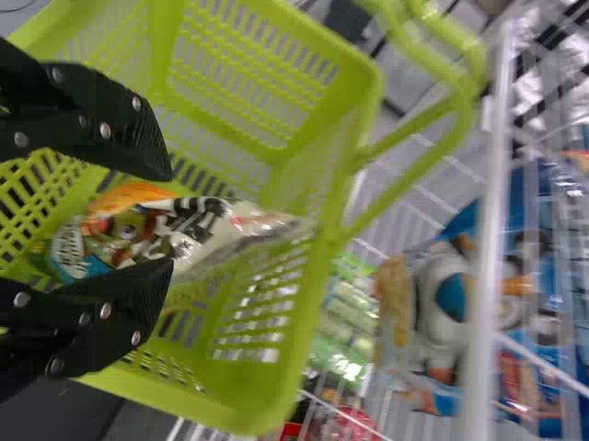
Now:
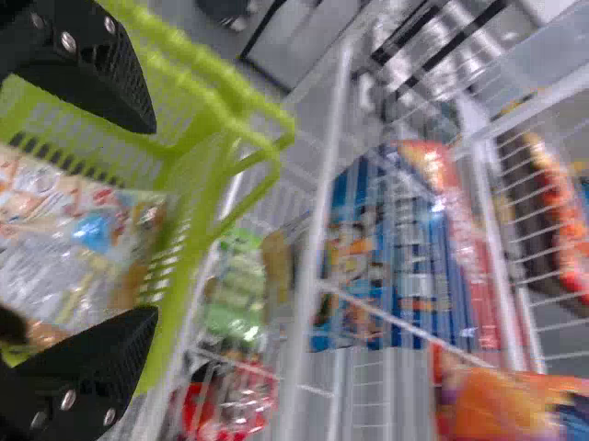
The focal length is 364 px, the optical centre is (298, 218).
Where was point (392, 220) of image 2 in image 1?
[567, 254]
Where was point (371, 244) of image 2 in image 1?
[534, 285]
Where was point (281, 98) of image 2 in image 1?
[393, 122]
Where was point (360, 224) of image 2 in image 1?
[516, 256]
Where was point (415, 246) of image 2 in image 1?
out of view
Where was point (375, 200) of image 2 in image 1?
[539, 226]
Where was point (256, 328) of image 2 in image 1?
[358, 368]
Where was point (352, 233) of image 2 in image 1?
[502, 268]
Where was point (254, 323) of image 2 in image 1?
[356, 362]
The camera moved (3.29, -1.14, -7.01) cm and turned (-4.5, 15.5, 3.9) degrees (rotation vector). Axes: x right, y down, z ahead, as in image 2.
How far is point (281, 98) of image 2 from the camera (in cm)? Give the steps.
In image 1: (393, 122)
Lens distortion: small
With the camera's turn undone = (393, 122) rotated by (4.5, -15.5, -3.9) degrees = (286, 91)
Shift in y = 91 - 98 = -7 px, too small to triangulate
Estimated depth ≈ 184.2 cm
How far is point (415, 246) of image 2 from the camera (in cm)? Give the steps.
In image 1: out of view, so can't triangulate
Estimated depth ≈ 42.2 cm
